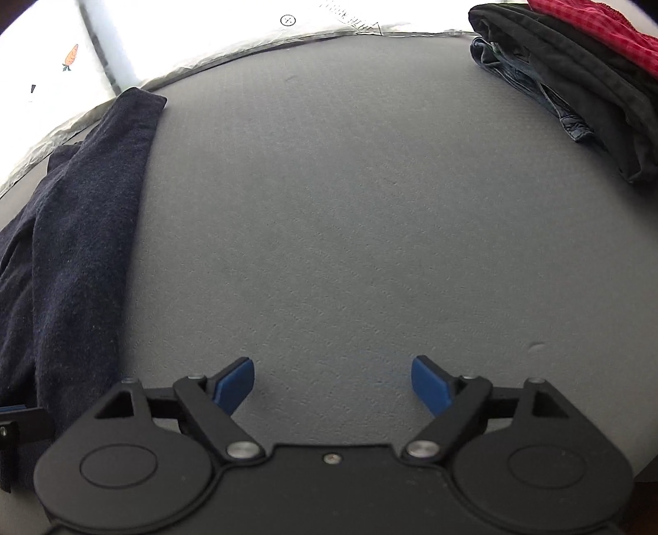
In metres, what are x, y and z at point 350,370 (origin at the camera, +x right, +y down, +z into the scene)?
(0.008, 0.046, 0.162)

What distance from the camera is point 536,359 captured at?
0.152 meters

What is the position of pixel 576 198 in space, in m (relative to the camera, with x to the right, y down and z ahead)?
(0.227, -0.082, 0.214)

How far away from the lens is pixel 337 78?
13.55 inches

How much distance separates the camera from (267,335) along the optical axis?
0.577 ft

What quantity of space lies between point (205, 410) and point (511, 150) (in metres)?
0.324

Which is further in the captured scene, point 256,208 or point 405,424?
point 256,208

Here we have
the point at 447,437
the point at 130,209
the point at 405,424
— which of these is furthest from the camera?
the point at 130,209

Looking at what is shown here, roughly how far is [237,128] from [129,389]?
305 millimetres

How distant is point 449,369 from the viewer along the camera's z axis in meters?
0.157

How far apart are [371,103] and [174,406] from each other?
33.9 cm

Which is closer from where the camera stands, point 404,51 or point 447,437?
point 447,437

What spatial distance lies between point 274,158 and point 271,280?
0.427 feet

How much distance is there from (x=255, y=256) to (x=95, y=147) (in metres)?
0.274

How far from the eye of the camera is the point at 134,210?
23.6 cm

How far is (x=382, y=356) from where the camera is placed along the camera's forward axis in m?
0.164

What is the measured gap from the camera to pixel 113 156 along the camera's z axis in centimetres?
25.6

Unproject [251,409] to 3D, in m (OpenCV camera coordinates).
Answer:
(-0.047, 0.068, 0.155)

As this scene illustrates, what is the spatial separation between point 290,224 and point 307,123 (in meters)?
0.142

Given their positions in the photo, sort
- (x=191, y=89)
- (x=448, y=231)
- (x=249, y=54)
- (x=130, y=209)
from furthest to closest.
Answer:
(x=249, y=54) → (x=191, y=89) → (x=130, y=209) → (x=448, y=231)

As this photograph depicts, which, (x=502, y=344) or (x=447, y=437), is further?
(x=502, y=344)

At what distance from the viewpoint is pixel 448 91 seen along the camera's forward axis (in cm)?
31.7

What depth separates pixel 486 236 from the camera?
199 mm
